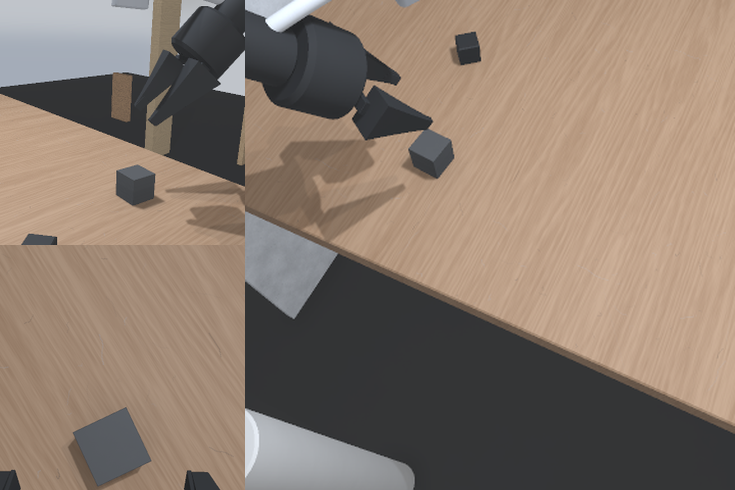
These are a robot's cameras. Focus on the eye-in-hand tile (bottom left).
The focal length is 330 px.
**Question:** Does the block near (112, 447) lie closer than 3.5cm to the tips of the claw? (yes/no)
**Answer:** No.

